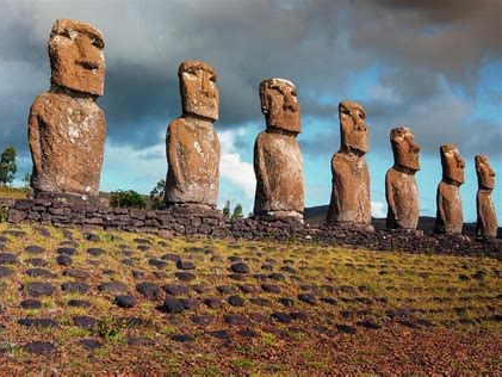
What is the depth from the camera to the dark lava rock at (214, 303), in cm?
835.2
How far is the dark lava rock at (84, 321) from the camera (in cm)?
681.2
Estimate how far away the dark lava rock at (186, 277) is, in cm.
934.4
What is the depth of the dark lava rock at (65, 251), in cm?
927.3
